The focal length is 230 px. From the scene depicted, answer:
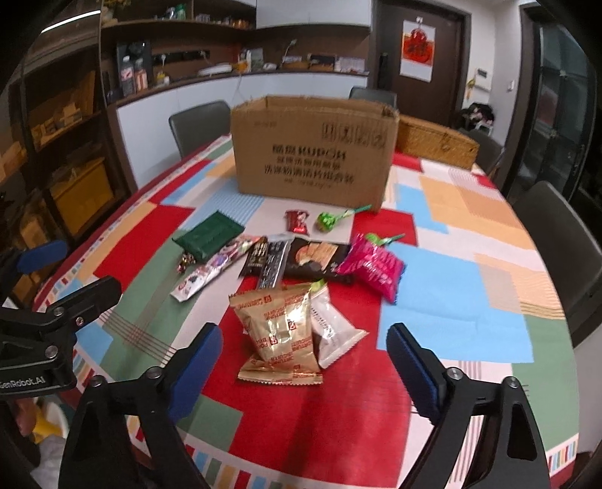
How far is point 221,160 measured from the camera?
19.52 inches

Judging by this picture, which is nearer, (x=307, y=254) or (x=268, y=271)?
(x=268, y=271)

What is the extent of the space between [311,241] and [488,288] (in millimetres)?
247

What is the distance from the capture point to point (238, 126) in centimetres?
28.1

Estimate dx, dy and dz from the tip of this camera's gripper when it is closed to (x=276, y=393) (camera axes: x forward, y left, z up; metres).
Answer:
(0.036, 0.024, -0.072)

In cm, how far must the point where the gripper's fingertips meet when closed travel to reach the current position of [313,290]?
9.9

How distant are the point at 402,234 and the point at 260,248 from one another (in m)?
0.192

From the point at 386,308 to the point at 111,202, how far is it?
1.255 meters

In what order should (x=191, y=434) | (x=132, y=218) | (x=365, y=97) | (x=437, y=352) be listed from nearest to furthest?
(x=191, y=434)
(x=437, y=352)
(x=132, y=218)
(x=365, y=97)

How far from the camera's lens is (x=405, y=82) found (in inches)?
66.25

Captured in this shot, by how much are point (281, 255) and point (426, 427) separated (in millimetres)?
215

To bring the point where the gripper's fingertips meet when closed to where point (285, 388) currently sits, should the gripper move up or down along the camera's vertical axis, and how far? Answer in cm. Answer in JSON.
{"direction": "down", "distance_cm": 6.9}

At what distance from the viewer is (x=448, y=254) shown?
28.1 cm

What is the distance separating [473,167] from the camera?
1.876 feet

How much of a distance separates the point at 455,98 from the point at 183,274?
8.708ft

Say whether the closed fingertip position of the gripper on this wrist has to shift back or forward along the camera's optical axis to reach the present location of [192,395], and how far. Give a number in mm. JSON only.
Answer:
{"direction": "back", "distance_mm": 58}

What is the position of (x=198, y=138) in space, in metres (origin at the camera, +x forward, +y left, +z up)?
(0.814, 0.448, 0.511)

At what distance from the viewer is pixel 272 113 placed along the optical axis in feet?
0.848

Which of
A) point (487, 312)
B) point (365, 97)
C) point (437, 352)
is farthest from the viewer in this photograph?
point (365, 97)

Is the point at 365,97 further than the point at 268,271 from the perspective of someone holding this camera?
Yes

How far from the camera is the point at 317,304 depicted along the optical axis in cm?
19.5

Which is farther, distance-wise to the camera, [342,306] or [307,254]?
[307,254]

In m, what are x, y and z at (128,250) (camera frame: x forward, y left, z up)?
(0.280, 0.270, 0.014)

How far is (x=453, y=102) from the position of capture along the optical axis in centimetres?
158.9

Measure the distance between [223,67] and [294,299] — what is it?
1671 millimetres

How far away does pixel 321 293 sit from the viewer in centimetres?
20.4

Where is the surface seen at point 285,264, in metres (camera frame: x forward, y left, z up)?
(0.247, 0.020, -0.005)
